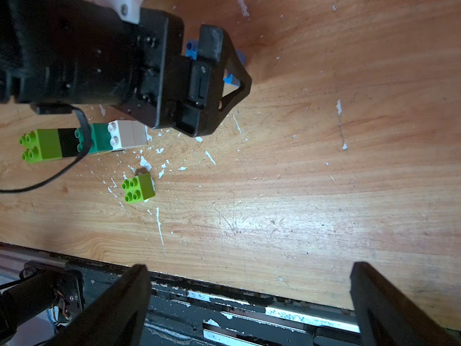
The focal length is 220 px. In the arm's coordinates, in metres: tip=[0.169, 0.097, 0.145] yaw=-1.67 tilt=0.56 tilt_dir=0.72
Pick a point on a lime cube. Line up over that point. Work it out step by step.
Lime cube: at (139, 187)
Going straight down, the gripper lands at: (308, 192)
Gap right in the image ≈ -0.213 m
Gap up in the image ≈ -0.016 m, ignoring height (the point only appears above the landing spot because of the viewpoint)
Image right, in the arm's axes = (cos(yaw), sin(yaw)) = (cos(-1.67), sin(-1.67)) = (-0.099, -0.995)
Image up, in the arm's axes = (-sin(yaw), cos(yaw)) = (0.995, -0.099)
Move = gap right · image right + gap up · image up = -0.213 · (-0.099, -0.995) + (-0.016) · (0.995, -0.099) = (0.005, 0.214) m
Target = tip + move = (0.169, 0.097) + (0.005, 0.214) = (0.174, 0.311) m
Length of the move = √(0.005² + 0.214²) = 0.214 m
Lined up before moving (within 0.02 m)? 0.214 ≥ 0.02, so no
